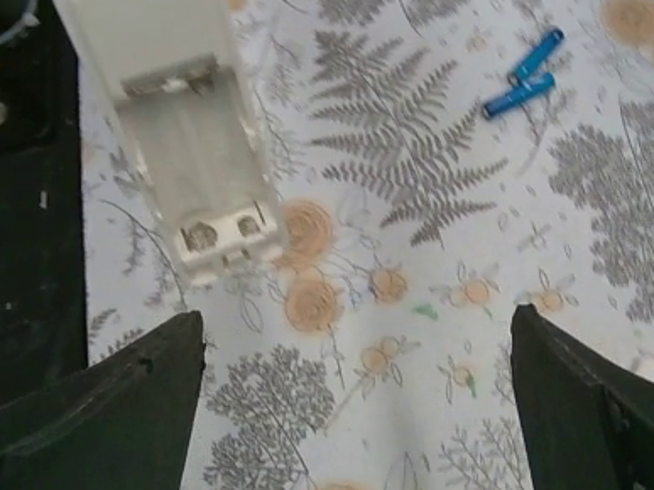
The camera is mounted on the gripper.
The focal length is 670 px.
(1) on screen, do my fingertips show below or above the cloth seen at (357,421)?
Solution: The fingertips appear above the cloth seen at (357,421) in the frame.
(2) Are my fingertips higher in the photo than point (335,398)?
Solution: Yes.
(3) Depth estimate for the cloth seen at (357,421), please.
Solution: Roughly 30.7 centimetres.
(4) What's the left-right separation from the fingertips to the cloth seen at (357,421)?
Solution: From here, 0.2 centimetres to the left.
